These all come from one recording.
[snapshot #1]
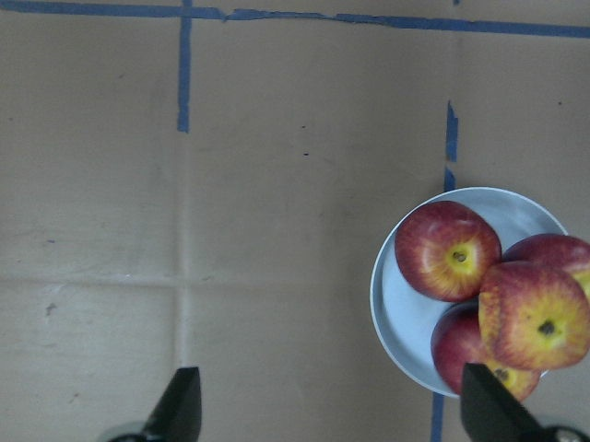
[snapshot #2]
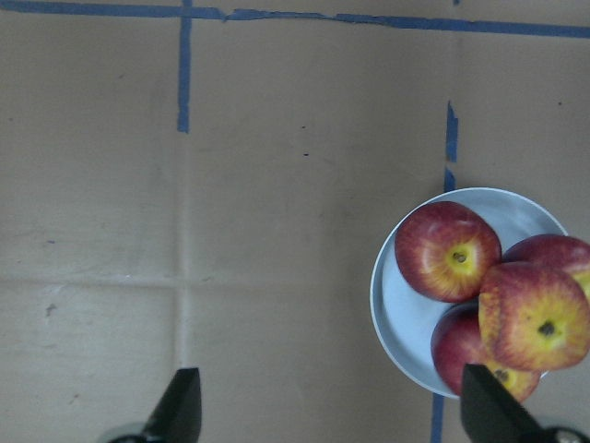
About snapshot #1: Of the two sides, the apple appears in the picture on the right.
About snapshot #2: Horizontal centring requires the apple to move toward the left.
